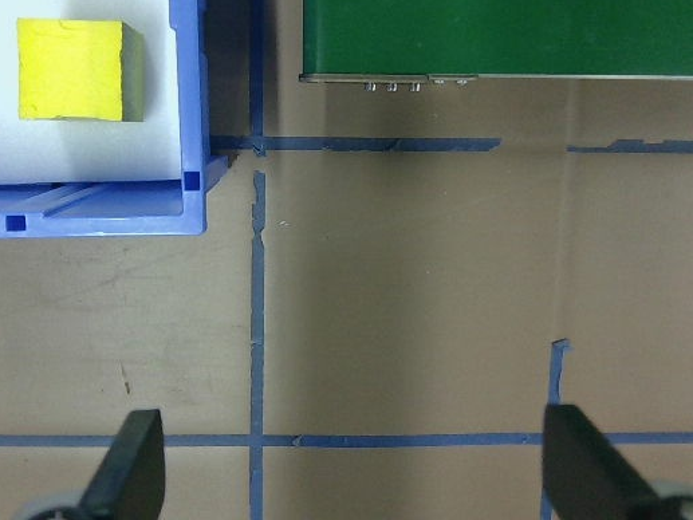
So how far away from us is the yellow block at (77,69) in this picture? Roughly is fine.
15 in
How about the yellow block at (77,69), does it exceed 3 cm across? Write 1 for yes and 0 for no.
1
